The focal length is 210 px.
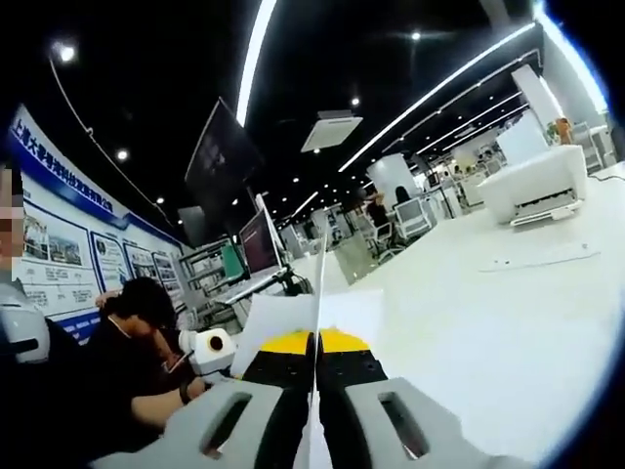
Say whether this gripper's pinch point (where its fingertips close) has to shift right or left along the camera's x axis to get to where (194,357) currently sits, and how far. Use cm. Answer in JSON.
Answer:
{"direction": "left", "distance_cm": 18.3}

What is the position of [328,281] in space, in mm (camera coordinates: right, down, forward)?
(164, 479, 2163)

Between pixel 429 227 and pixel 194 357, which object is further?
pixel 429 227

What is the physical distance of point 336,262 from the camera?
2230 millimetres

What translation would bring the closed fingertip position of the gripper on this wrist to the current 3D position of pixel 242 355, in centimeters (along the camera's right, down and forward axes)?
(-11.5, 11.9, 12.7)

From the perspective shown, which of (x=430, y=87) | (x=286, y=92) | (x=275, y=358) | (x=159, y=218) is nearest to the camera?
(x=275, y=358)

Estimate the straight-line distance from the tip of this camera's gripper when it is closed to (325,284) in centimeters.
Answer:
207.7

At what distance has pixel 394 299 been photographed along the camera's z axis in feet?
1.451

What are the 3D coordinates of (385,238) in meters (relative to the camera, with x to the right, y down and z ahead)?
(1.340, 0.033, 3.676)

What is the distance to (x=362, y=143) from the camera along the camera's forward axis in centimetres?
458.7

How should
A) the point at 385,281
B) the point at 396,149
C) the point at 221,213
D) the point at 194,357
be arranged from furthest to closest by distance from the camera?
the point at 396,149 > the point at 221,213 > the point at 385,281 > the point at 194,357

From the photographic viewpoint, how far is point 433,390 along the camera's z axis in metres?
0.149

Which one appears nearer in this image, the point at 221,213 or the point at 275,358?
the point at 275,358

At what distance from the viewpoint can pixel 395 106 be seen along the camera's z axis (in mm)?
3336

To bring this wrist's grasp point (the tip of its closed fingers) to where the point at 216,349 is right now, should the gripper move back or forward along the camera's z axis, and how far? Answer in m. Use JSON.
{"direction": "forward", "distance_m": 0.124}

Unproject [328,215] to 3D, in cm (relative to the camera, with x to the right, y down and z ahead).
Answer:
(36.9, -52.1, 492.4)

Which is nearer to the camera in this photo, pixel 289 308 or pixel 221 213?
pixel 289 308

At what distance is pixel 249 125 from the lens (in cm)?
263.6

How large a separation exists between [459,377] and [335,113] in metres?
3.473

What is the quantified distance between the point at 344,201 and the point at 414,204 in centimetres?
230.1

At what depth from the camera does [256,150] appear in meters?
0.657

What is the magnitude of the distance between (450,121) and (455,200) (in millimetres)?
2942

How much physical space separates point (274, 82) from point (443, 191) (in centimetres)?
315.0

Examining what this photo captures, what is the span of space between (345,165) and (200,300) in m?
4.877

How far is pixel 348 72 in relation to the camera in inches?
86.46

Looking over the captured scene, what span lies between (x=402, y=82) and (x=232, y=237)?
3.643 meters

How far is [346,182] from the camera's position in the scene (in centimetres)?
509.4
